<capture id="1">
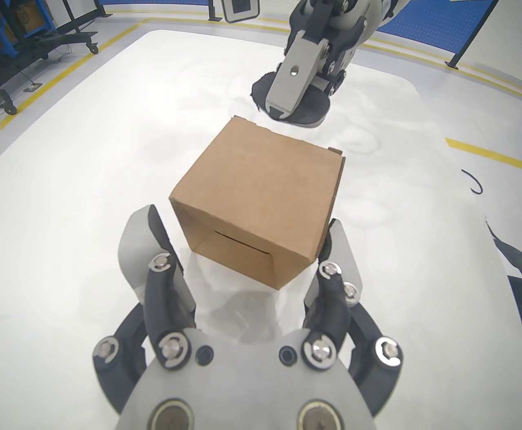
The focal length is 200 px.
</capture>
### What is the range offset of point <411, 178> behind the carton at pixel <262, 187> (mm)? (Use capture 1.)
132 millimetres

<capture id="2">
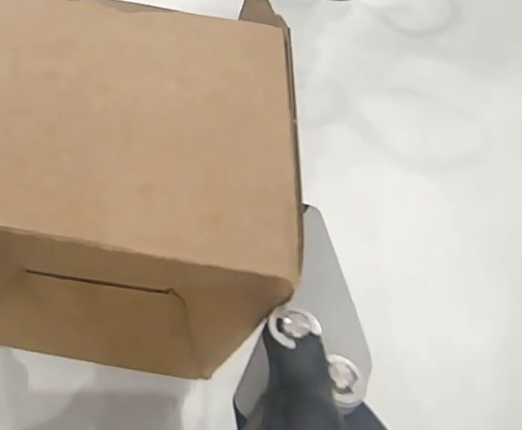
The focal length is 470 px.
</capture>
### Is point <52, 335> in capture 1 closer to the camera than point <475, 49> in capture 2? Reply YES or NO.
YES

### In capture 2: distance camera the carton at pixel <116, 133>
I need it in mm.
95 millimetres

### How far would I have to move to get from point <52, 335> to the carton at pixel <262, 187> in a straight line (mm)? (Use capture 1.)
175 millimetres

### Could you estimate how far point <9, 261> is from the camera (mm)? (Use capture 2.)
86 millimetres

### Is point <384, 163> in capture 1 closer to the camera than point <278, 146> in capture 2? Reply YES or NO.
NO

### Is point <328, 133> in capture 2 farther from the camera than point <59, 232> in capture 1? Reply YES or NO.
YES

